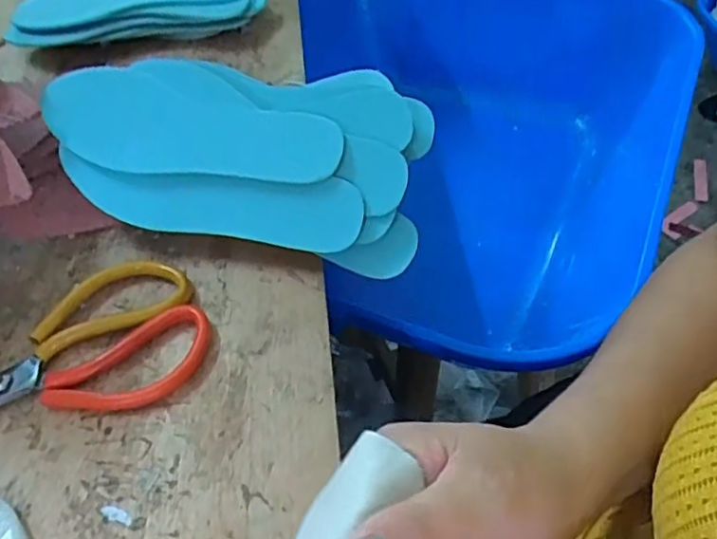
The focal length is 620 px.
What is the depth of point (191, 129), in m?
0.424
